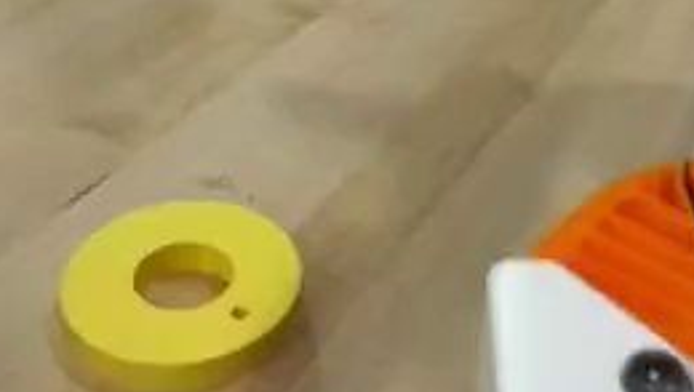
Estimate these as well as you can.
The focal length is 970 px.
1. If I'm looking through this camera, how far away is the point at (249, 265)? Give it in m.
About 0.385 meters.
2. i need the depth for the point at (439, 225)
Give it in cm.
About 42.7 centimeters.
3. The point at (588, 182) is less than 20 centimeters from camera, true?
No.
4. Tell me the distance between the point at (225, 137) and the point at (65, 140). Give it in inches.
About 2.9 inches.
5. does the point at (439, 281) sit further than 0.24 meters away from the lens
Yes.
